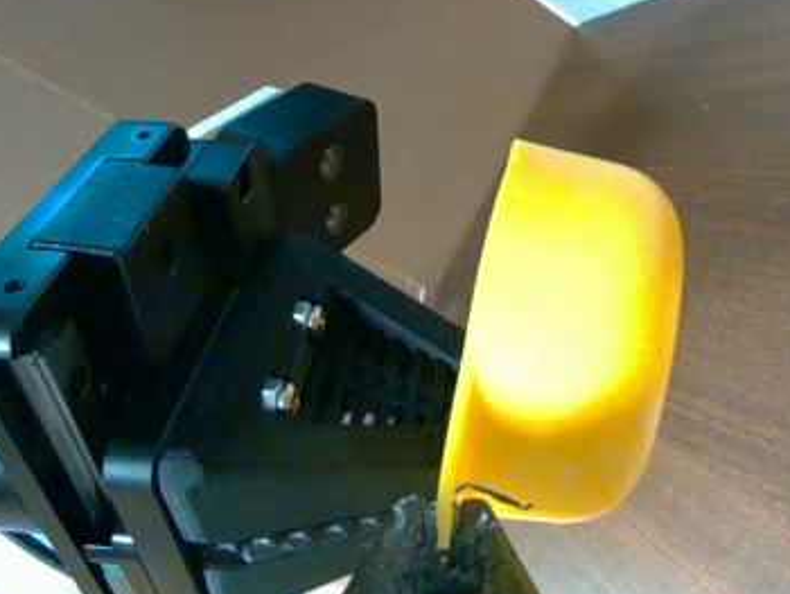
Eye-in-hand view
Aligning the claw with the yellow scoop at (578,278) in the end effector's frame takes 18 millimeters right and 27 millimeters up.
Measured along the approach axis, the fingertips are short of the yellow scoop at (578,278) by 19 millimeters.
